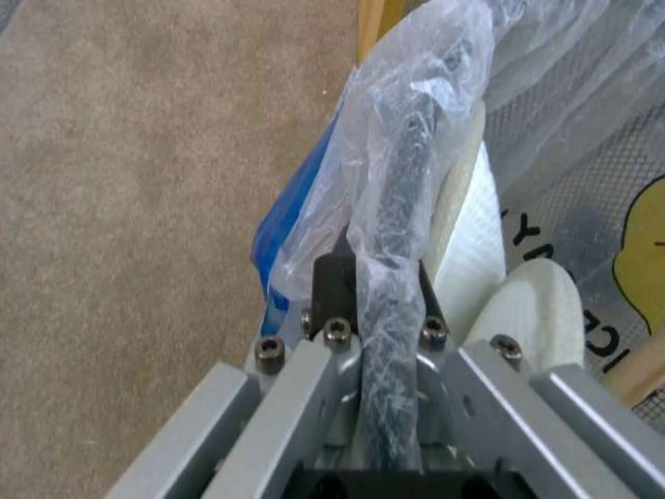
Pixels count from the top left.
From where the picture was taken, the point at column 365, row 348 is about 98 mm away.
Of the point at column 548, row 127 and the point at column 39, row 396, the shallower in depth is the point at column 548, row 127.
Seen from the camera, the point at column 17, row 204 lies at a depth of 405 mm.
